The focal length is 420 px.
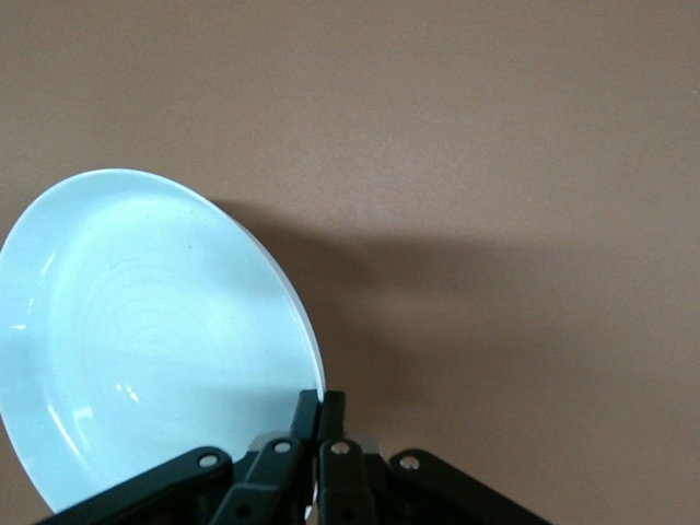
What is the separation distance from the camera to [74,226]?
0.18 m

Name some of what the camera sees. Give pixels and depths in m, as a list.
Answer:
- pale-blue plate (142, 329): 0.190 m

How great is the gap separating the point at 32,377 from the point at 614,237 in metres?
0.30

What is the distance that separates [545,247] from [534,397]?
3.45 inches

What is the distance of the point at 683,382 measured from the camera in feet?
0.78

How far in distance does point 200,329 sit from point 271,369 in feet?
0.12

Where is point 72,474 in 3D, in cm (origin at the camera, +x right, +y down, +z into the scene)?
(-13.2, 9.9, 19.8)

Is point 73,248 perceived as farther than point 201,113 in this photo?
No

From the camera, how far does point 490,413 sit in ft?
0.82

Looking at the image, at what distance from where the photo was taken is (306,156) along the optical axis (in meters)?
0.24

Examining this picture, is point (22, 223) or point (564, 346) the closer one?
point (22, 223)

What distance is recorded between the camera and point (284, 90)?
0.784ft

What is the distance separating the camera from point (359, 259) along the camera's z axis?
9.68 inches

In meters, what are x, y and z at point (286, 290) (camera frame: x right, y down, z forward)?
(-0.025, 0.010, 0.157)

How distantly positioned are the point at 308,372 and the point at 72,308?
0.12 metres

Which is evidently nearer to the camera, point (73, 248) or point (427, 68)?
point (73, 248)

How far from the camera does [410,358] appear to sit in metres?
0.25

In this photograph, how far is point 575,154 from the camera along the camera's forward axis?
0.23 m
